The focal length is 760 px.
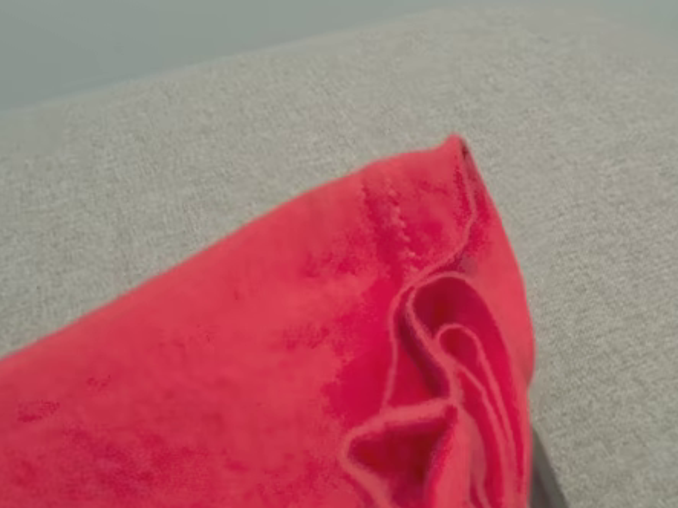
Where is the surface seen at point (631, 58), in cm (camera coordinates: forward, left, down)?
(30.6, -11.7, -7.9)

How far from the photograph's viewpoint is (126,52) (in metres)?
0.647

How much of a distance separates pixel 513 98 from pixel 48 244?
165 mm

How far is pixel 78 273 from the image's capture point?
0.735 feet

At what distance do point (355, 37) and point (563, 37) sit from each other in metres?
0.092

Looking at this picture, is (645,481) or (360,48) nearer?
(645,481)

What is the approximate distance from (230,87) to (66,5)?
352 millimetres

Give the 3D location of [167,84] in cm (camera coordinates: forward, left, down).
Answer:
(34.0, 6.9, -6.8)

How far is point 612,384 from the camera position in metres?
0.166

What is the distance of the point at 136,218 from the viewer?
9.61 inches

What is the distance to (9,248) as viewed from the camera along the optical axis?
23.9 centimetres

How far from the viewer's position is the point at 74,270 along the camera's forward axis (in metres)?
0.226

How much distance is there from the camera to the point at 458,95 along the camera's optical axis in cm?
29.1

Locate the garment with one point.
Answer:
(88,496)

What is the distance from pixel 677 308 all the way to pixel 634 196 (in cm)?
5.1

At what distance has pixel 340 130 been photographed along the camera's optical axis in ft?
0.907
